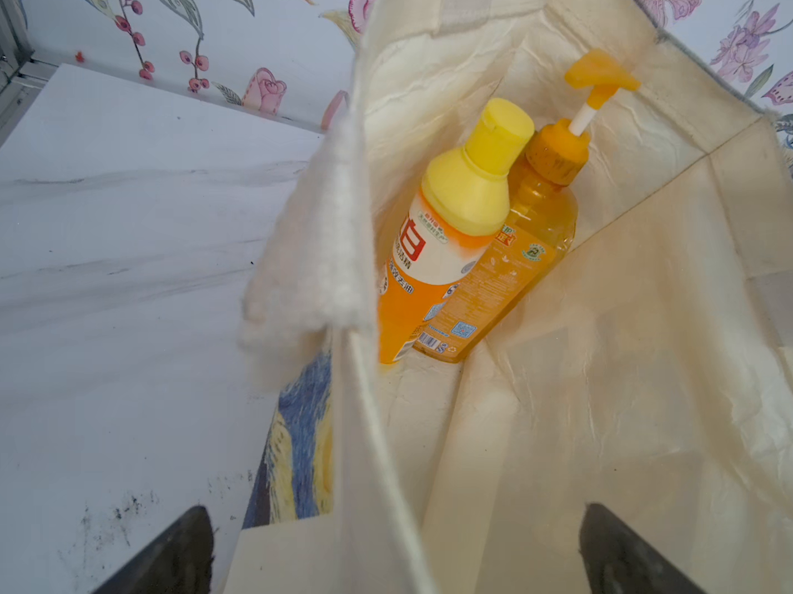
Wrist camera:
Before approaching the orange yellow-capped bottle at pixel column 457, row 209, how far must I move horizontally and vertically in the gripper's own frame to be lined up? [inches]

1.2 to the right; 1.8 up

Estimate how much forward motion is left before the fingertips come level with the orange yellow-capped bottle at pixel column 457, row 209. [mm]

140

